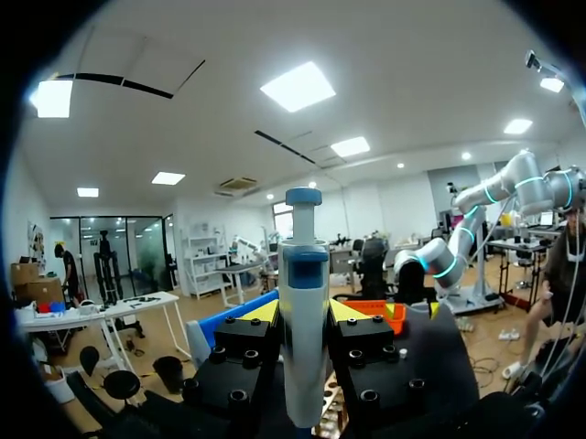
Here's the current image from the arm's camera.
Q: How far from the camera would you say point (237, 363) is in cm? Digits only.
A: 6
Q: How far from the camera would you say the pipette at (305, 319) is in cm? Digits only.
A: 8
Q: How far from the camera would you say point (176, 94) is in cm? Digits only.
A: 125
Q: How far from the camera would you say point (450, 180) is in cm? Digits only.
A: 418
